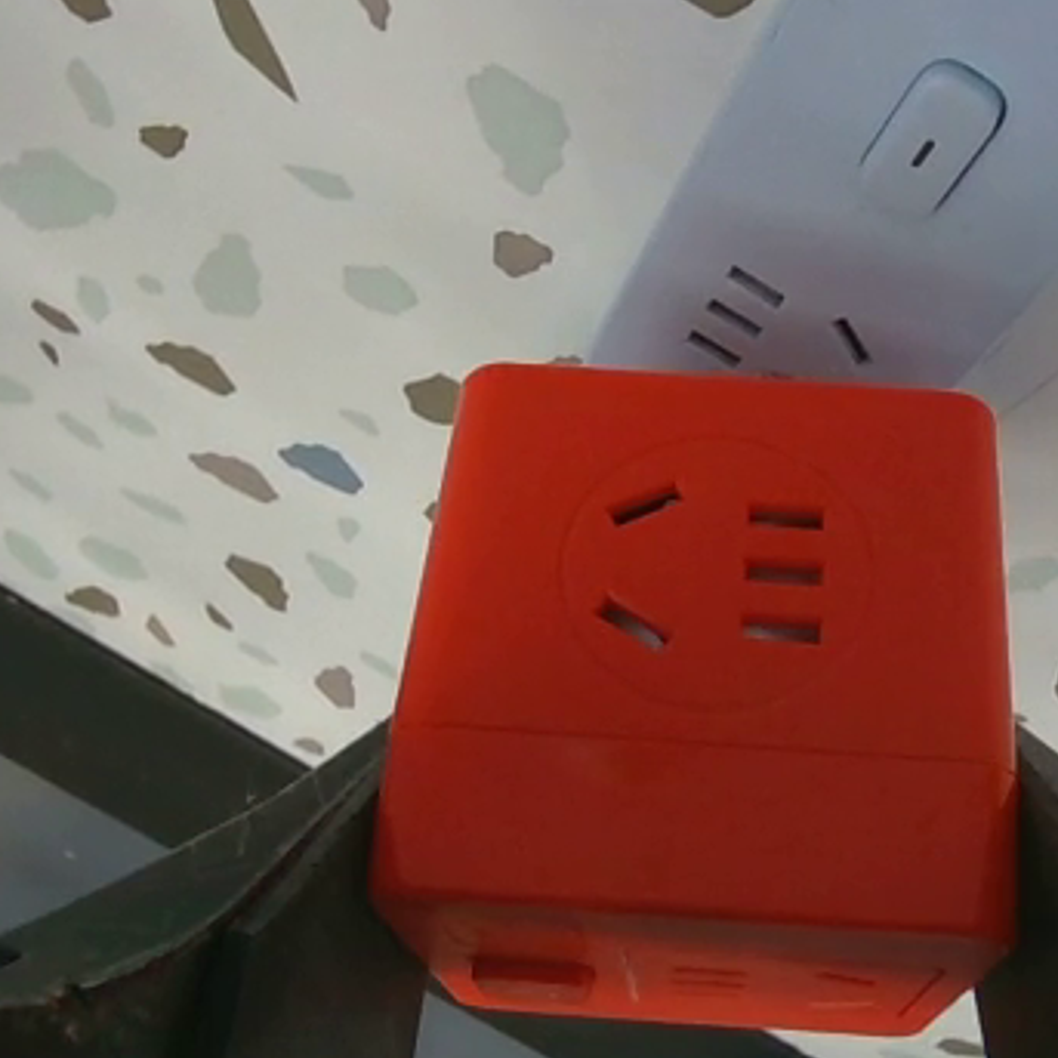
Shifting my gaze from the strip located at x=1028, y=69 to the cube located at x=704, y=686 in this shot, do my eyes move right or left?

left

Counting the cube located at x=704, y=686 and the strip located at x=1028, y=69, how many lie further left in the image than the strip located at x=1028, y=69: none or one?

one

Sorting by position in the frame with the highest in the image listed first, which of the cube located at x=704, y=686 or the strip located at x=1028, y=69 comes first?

the strip

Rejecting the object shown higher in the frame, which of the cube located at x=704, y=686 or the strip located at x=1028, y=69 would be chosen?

the cube

